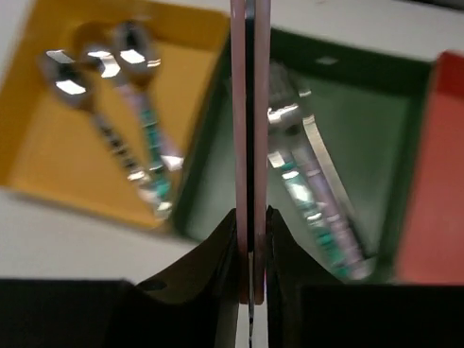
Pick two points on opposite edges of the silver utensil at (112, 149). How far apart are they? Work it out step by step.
Physical size ~ 19.8 cm
Edge pixels: (47, 51), (157, 217)
Size in the image = sqrt((157 - 47)**2 + (217 - 51)**2) = 199 px
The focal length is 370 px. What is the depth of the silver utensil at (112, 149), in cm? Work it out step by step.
Depth = focal length * physical size / size in the image = 370 * 19.8 / 199 = 36.8 cm
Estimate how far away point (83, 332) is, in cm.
3.1
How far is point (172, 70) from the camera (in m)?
0.384
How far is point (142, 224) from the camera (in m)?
0.346
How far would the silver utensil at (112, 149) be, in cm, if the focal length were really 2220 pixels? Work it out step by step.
Depth = focal length * physical size / size in the image = 2220 * 19.8 / 199 = 220.9 cm
